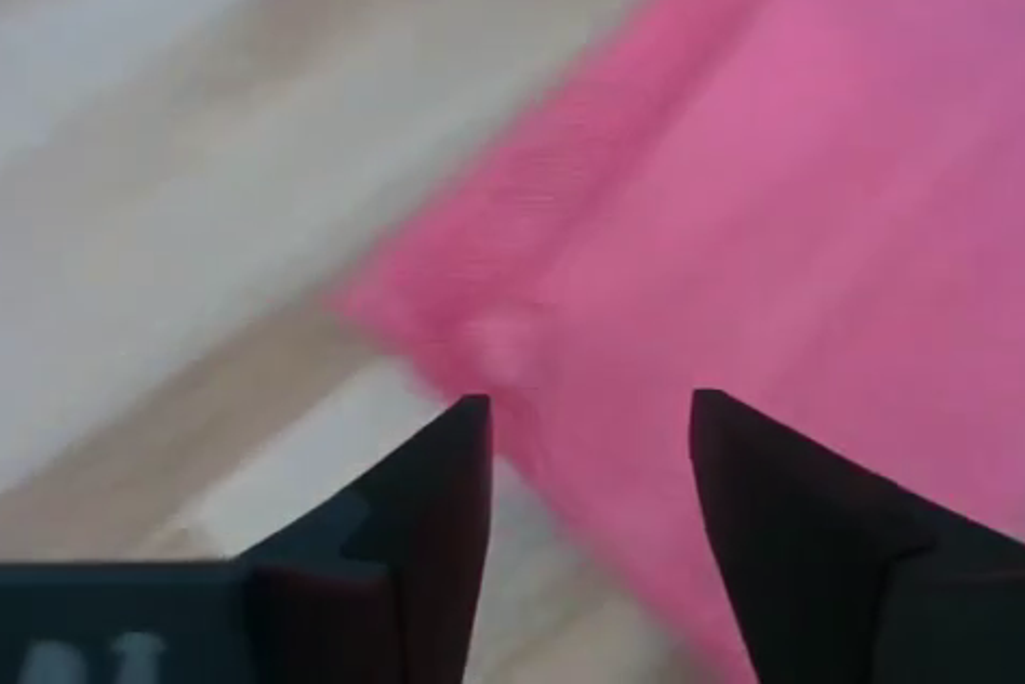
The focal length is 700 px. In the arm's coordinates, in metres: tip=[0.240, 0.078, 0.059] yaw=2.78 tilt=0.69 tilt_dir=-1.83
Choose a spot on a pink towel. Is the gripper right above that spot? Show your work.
Pink towel: pixel (842, 208)
Where the gripper would land: (588, 469)
Offset right in the image ≈ 0.070 m
Offset up in the image ≈ 0.066 m
Image right, in the arm's axes = (cos(yaw), sin(yaw)) = (cos(2.78), sin(2.78)) = (-0.935, 0.354)
Image up, in the arm's axes = (-sin(yaw), cos(yaw)) = (-0.354, -0.935)
Move = offset right × image right + offset up × image up = 0.070 × (-0.935, 0.354) + 0.066 × (-0.354, -0.935) = (-0.089, -0.037) m
New position = tip + move = (0.240, 0.078) + (-0.089, -0.037) = (0.151, 0.041) m
Distance to move = √((-0.089)² + (-0.037)²) = 0.096 m
Lined up (within 0.02 m)? 0.096 ≥ 0.02, so no
